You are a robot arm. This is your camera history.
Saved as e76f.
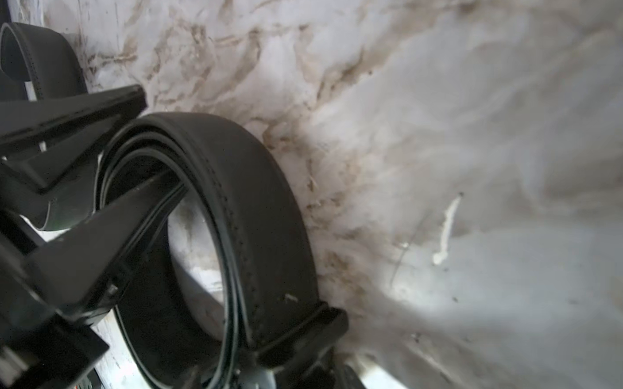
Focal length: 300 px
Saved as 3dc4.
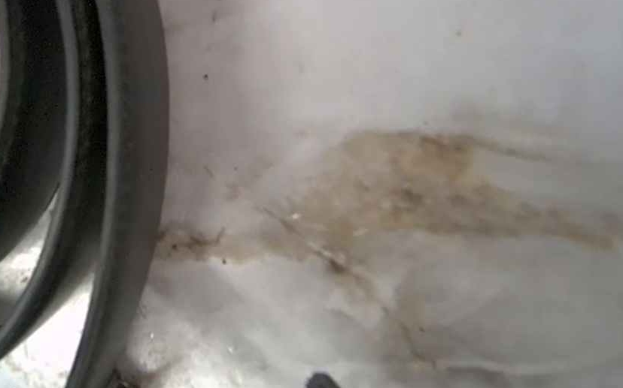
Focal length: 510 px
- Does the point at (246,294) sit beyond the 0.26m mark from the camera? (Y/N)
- N
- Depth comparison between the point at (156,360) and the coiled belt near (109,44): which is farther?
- the point at (156,360)
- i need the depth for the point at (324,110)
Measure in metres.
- 0.116m
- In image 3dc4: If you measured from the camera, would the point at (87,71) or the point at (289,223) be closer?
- the point at (87,71)
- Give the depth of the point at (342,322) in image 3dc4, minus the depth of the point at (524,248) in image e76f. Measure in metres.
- 0.046m
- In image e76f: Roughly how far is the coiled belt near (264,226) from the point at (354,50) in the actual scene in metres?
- 0.057m
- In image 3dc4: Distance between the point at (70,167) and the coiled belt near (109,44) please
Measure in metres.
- 0.024m
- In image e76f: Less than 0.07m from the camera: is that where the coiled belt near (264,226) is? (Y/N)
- N
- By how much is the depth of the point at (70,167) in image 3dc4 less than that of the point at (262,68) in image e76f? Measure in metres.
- 0.024m
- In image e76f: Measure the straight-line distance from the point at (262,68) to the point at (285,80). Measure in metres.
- 0.012m
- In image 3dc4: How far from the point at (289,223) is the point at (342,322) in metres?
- 0.023m
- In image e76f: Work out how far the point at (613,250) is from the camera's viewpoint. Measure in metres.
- 0.070m
